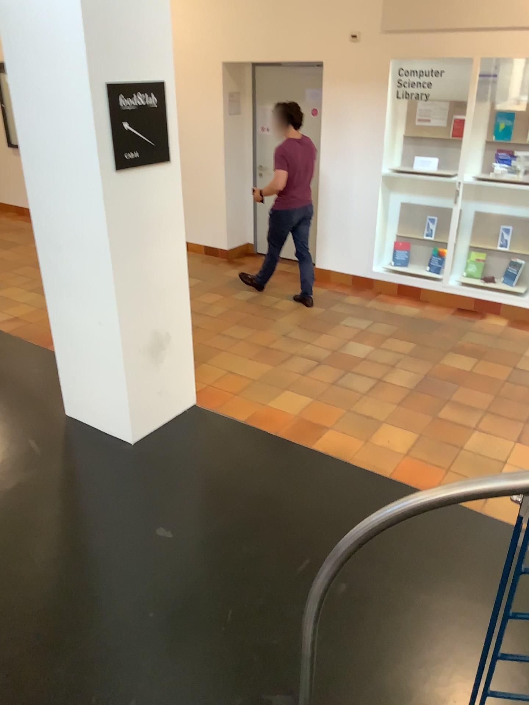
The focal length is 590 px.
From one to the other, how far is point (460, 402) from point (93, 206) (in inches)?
104

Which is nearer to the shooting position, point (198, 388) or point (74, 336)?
point (74, 336)

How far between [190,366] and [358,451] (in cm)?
123

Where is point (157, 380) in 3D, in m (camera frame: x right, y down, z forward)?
(-0.65, 0.22, 3.59)

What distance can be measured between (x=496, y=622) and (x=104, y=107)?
2.64 metres

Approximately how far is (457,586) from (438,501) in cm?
175

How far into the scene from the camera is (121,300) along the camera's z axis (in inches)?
127

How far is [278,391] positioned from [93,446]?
4.28ft

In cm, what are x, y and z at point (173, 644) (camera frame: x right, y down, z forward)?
(-35, 118, 231)

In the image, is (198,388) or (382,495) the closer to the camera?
(382,495)

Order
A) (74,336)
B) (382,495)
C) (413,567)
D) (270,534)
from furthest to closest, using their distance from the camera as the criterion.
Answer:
(74,336) > (382,495) > (270,534) > (413,567)

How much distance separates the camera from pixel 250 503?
10.1ft

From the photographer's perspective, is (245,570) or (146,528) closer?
(245,570)

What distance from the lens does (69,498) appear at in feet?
10.1

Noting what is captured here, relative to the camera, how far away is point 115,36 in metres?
2.75

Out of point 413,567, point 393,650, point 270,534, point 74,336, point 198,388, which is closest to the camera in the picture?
point 393,650

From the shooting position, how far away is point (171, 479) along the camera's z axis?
10.7ft

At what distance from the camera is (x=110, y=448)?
11.5 feet

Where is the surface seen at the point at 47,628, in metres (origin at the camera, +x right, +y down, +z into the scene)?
(-0.88, 1.15, 2.38)

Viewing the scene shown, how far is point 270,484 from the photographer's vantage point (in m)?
3.21

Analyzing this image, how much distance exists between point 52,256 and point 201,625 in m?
2.13

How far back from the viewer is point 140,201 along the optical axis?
311 cm

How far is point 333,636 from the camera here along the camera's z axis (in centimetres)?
233
